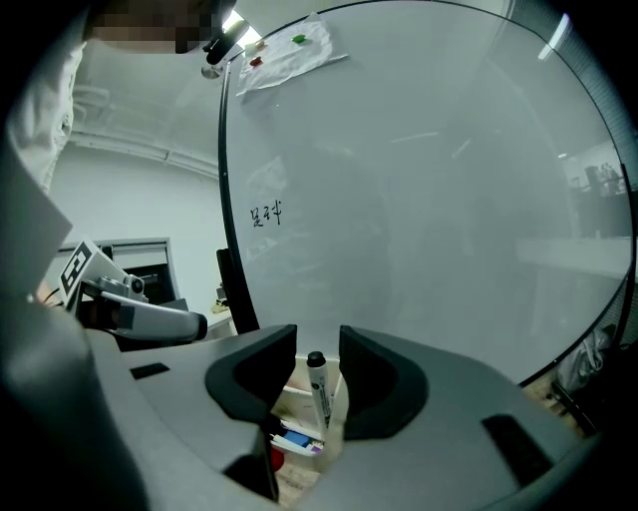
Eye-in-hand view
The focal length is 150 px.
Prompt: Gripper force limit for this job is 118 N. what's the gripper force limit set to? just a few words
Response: 118 N

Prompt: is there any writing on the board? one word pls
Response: Yes

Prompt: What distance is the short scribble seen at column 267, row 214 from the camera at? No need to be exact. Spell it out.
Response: Eighteen centimetres.

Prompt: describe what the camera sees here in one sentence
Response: A wide-angle view past two dark gripper jaws shows a large whiteboard with a little handwriting on it, and a light-coloured bin holding a marker and other small items below.

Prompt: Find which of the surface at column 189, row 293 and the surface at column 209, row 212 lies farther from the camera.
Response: The surface at column 209, row 212.

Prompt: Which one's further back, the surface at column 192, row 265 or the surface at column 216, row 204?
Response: The surface at column 216, row 204.

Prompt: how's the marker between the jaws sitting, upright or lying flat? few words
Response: Roughly upright, cap end up

